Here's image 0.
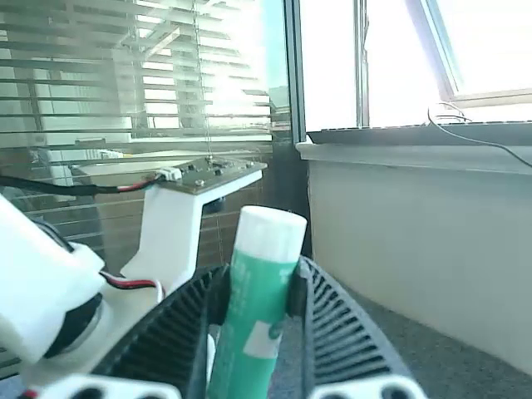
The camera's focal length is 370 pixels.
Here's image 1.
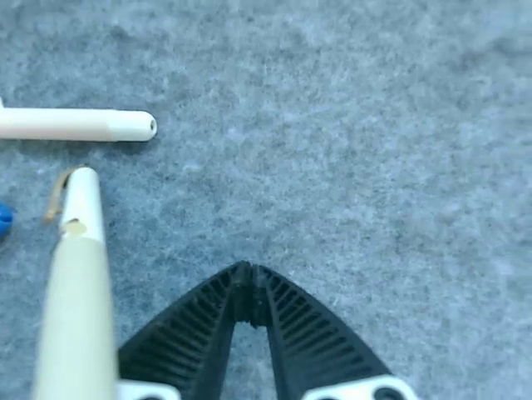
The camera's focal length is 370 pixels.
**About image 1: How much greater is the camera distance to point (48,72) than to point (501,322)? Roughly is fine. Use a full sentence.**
Taking point (501,322) as the reference, point (48,72) is farther away by 28 mm.

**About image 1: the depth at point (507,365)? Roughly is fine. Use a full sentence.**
The image puts point (507,365) at a depth of 122 mm.

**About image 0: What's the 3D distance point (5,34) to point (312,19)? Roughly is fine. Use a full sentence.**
Point (5,34) and point (312,19) are 491 mm apart.

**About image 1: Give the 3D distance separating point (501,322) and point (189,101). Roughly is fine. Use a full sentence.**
The 3D distance between point (501,322) and point (189,101) comes to 135 mm.

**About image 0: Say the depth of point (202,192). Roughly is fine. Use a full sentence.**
The range from the camera to point (202,192) is 142 mm.

